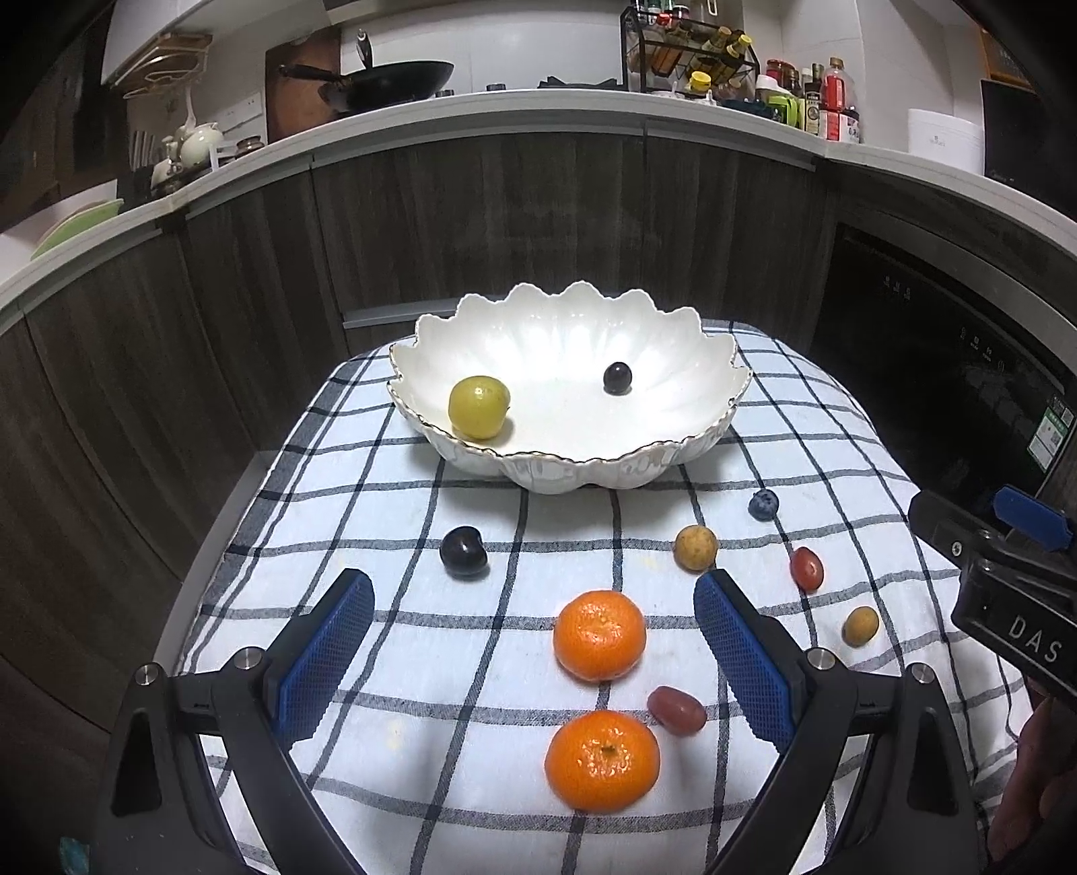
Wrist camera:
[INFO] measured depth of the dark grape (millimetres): 353
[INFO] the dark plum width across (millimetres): 25
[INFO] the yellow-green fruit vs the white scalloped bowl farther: yellow-green fruit
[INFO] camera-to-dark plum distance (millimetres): 225
